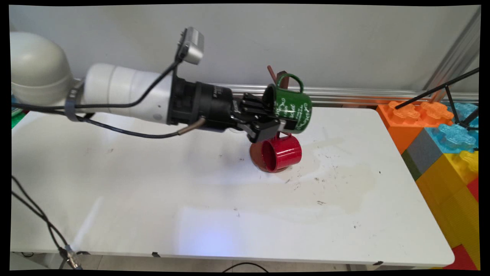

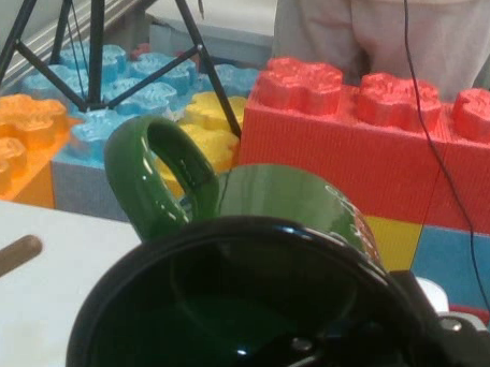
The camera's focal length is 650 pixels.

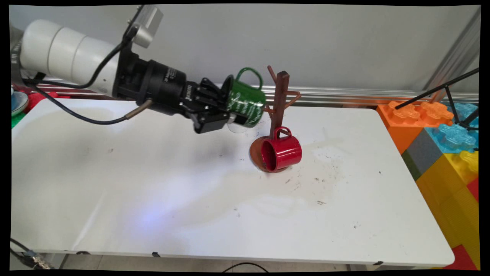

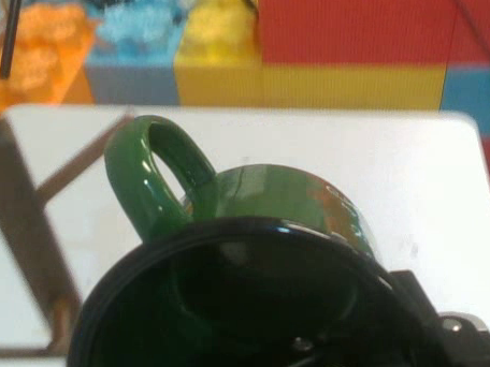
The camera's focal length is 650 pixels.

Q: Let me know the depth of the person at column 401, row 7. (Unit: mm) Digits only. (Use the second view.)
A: 1030
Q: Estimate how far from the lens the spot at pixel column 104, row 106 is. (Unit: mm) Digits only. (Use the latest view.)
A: 1157
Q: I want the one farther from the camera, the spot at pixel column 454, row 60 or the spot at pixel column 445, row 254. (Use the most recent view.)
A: spot at pixel column 454, row 60
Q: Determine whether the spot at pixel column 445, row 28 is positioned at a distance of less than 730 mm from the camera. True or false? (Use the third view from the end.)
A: False
